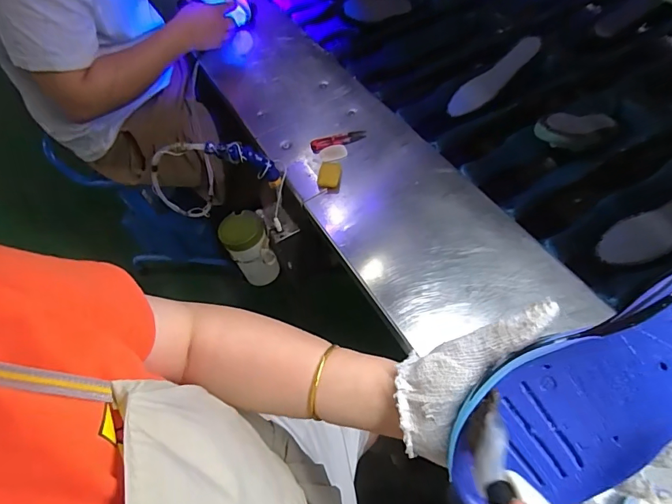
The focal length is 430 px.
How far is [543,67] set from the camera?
894 mm

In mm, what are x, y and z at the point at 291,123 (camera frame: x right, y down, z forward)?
(-86, -247, 818)

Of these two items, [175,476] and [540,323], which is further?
[540,323]

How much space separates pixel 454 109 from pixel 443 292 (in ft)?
1.443

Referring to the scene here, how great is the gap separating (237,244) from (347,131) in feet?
0.930

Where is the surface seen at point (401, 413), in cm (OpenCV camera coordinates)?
(4.6, 11.4, 30.1)

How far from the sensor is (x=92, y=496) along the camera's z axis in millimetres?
173

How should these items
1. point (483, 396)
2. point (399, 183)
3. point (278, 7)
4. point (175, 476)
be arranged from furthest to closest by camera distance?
point (278, 7)
point (399, 183)
point (483, 396)
point (175, 476)

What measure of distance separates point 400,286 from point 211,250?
0.892m

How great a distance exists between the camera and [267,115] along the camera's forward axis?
0.852 m

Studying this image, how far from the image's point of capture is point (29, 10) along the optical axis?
2.287 ft

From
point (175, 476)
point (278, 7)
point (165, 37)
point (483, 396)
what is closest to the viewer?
point (175, 476)

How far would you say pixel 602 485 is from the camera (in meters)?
0.260

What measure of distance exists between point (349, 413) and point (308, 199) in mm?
435

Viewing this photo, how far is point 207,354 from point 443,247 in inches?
15.06

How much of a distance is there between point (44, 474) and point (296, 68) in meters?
0.879

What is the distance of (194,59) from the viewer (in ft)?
3.141

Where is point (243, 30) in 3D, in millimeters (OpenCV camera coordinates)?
(-223, -530, 1023)

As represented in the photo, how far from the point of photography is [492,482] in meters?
0.242

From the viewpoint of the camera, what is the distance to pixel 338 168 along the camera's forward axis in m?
0.717

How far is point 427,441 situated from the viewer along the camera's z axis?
11.76 inches

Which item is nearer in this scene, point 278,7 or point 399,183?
point 399,183
